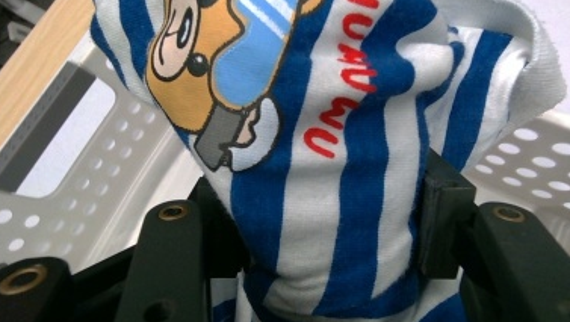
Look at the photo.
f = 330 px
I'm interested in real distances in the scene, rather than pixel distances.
### need distance the point at (291,213) to the point at (360,307)
No need to be exact.
32 mm.

### What distance separates the point at (91,195) from the camera? No need to be exact.
227 mm.

### Could you check which is nearer to the camera, the point at (291,213) or the point at (112,86)?
The point at (291,213).

### From the camera, how far is the point at (360,307)? No need to be exact.
78 mm.

### How far does the point at (144,159) lie from the point of view of this shot? No need to be exact.
250 mm.

### what is distance between the point at (144,159) and the point at (112,86)
No need to be exact.
61 mm.

